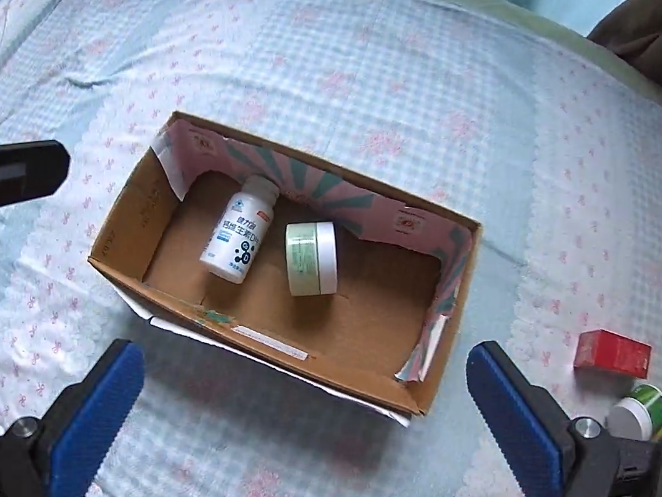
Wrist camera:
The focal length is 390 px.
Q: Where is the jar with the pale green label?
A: It is inside the open cardboard box, next to the white bottle.
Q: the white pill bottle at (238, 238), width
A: 5cm.
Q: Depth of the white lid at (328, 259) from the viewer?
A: 33cm.
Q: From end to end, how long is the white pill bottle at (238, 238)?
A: 11cm.
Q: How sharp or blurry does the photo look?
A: Slightly soft, but clear enough
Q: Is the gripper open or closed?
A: Open
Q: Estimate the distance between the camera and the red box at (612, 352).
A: 30cm.
